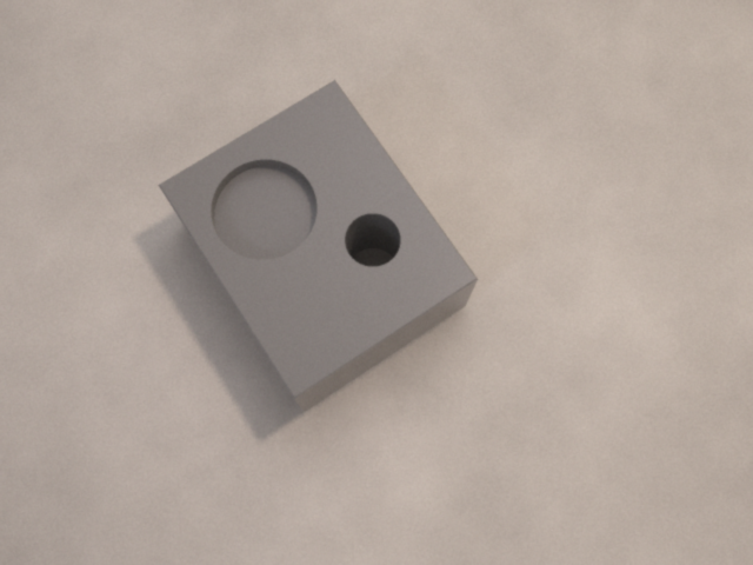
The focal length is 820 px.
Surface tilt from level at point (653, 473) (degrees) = 0
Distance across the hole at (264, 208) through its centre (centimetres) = 3
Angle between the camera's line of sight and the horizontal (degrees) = 75
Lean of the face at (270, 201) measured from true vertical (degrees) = 90
